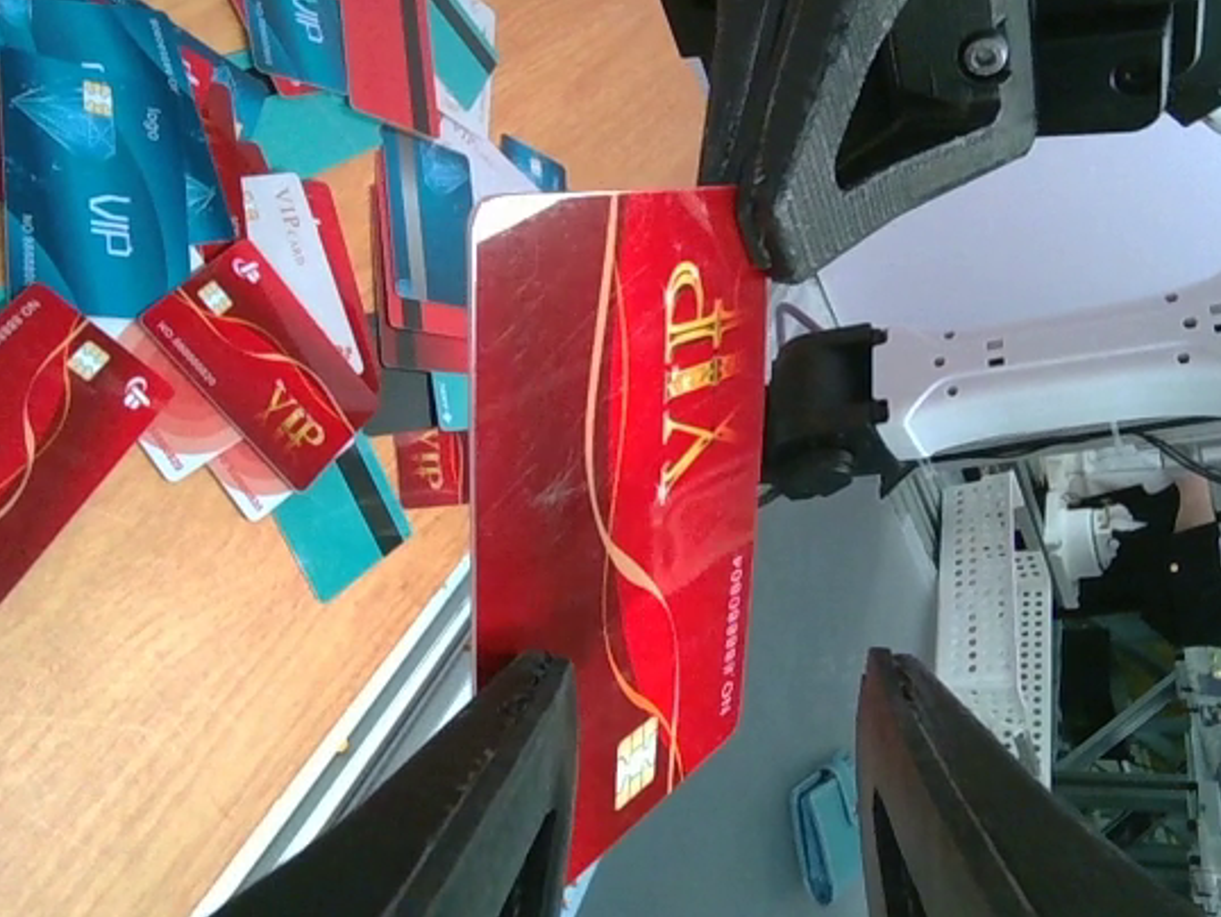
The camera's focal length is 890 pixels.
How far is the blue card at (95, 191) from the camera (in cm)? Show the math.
True span ≈ 8.6 cm
Edge pixels: (91, 64), (99, 316)
Span in the image = √((99 − 91)² + (316 − 64)²) = 252 px
Distance = focal length × true span ÷ span in the image = 890 × 8.6 ÷ 252 = 30.4 cm
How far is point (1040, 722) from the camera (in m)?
0.963
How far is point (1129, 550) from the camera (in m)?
1.488
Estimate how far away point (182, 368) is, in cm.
30.7
